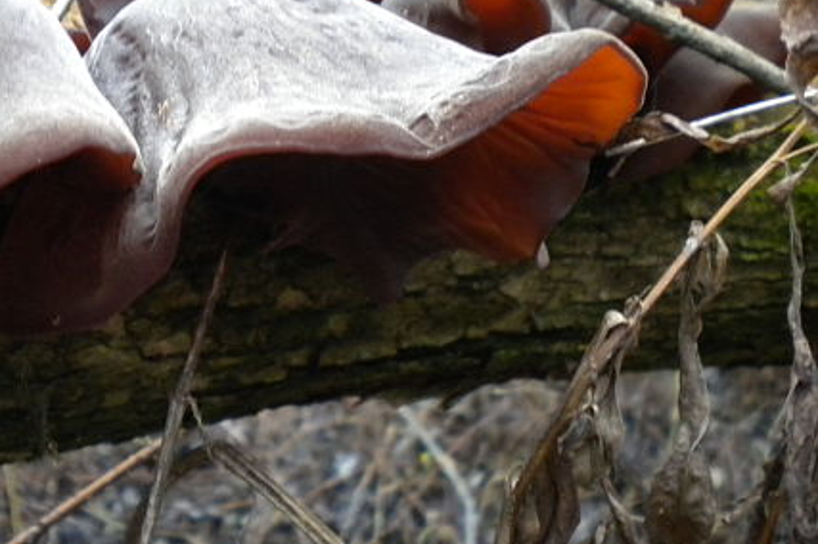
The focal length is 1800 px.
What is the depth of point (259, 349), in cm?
26.3
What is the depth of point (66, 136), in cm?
20.5
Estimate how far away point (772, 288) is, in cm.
28.5
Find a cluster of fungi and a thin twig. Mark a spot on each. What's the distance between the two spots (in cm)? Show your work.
Cluster of fungi: at (227, 100), depth ≈ 21.8 cm
Thin twig: at (638, 311), depth ≈ 23.1 cm
Gap in the image plane ≈ 5.9 cm
Depth gap = 23.1 − 21.8 = 1.3 cm
Distance = √(gap in the image plane² + depth gap²) = √(5.9² + 1.3²) = 6.0 cm
